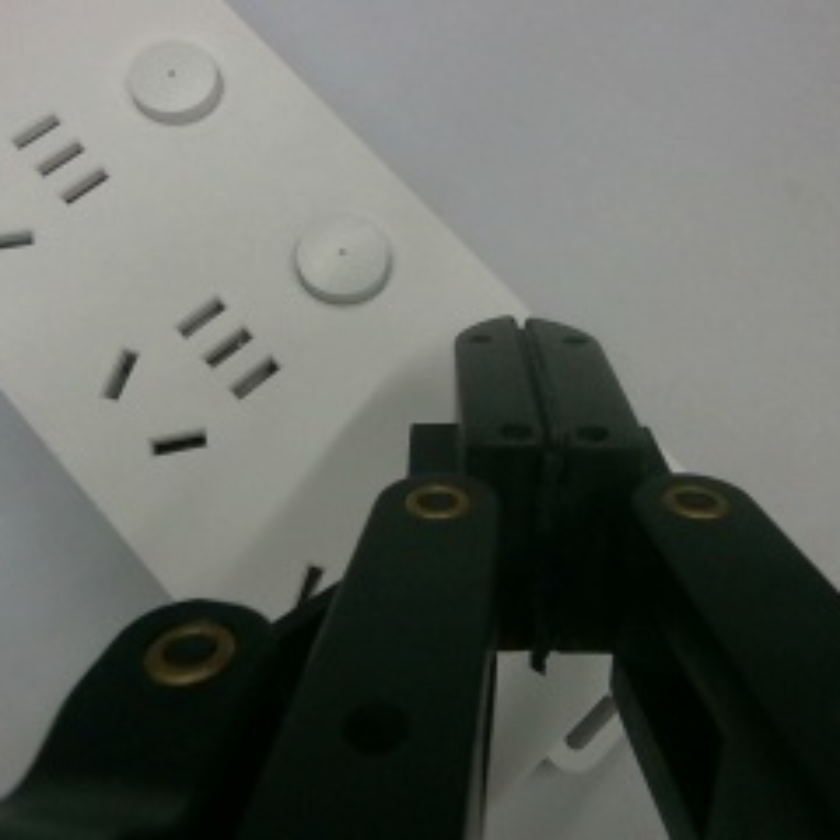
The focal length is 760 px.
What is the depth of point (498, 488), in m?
0.081
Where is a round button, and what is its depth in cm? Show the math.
Location: (173, 82)
Endpoints: (127, 84), (222, 84)
Apparent size = 222 - 127 = 95 px
Real size ≈ 1.5 cm
Depth = focal length · real size / apparent size = 760 · 1.5 / 95 = 12.0 cm
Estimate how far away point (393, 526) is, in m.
0.072
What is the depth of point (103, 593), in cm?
12.9
